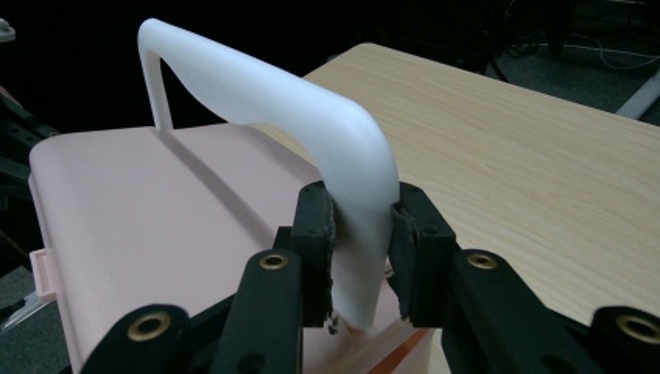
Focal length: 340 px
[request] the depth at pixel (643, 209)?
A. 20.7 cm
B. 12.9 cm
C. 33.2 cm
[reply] C
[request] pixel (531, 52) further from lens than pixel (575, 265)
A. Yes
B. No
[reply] A
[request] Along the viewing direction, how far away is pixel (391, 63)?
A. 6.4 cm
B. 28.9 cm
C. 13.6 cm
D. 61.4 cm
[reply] D
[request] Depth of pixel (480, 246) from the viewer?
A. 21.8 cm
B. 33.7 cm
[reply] B
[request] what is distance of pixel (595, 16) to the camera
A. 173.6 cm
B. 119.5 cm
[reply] A
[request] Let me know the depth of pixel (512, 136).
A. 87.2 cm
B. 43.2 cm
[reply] B
